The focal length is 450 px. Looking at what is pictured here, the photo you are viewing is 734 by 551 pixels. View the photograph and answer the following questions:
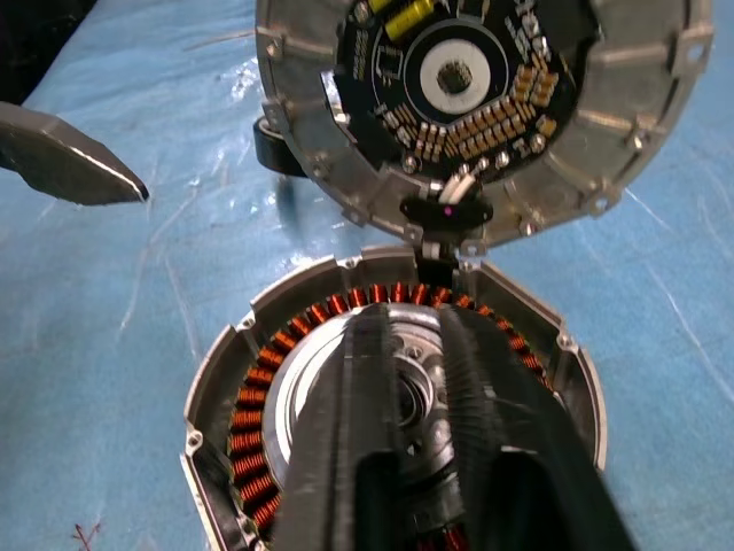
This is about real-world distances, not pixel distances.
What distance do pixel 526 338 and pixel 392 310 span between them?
0.035 meters

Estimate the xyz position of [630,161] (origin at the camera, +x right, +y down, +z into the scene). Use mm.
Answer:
(59, -25, 99)

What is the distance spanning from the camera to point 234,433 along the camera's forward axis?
111mm

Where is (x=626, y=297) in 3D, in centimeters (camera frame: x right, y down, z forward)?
(8.9, 0.7, 15.2)

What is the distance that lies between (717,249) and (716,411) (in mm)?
67

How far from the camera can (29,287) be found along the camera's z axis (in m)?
0.197

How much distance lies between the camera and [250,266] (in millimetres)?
188

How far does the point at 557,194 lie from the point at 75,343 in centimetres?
17.4

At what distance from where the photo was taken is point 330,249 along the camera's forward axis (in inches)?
7.38

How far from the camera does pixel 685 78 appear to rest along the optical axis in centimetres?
8.5

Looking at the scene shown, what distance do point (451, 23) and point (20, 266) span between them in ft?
0.705

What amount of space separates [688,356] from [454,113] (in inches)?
4.01

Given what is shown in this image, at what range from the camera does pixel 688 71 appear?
0.083 meters

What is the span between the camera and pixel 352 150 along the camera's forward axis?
117mm

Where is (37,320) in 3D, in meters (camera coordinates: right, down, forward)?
(-0.131, 0.018, 0.182)

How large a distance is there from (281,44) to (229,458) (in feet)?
0.313

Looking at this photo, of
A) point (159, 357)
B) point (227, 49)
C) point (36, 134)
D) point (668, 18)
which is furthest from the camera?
point (227, 49)

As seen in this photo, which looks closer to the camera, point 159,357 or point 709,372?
point 709,372

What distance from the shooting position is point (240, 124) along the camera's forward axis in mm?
277

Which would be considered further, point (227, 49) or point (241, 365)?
point (227, 49)

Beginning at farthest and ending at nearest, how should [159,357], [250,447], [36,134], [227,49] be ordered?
[227,49] > [159,357] > [36,134] > [250,447]

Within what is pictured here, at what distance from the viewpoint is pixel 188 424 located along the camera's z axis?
0.106 m

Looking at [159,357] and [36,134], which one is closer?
[36,134]
